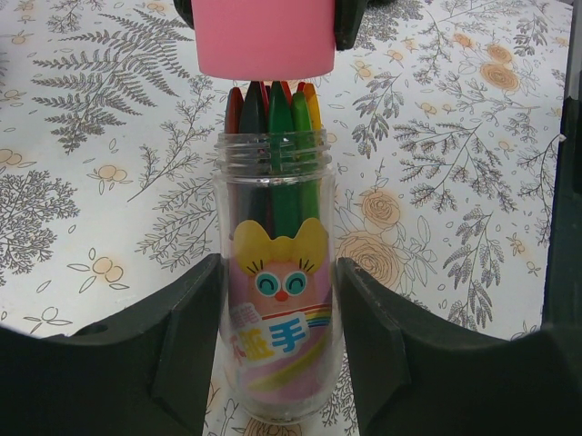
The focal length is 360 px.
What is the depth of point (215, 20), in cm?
9.0
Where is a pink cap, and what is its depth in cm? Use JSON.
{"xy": [249, 40], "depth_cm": 8.9}
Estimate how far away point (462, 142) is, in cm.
28.1
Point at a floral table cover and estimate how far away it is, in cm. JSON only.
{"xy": [441, 108], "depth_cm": 29.8}
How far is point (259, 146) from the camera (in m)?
0.10
